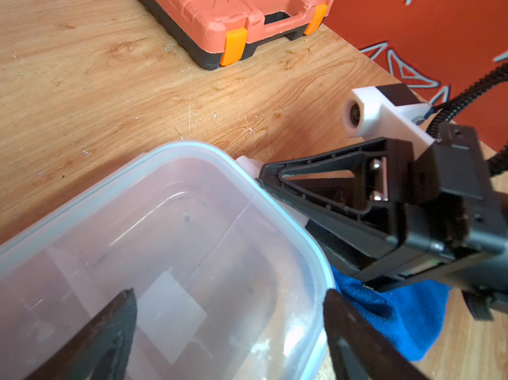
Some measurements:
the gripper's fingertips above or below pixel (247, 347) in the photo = above
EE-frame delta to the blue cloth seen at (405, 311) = 0.136 metres right / 0.074 metres down / 0.044 metres forward
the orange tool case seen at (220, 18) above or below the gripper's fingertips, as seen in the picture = above
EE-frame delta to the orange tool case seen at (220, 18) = 0.005 metres left / 0.123 metres up / 0.240 metres forward
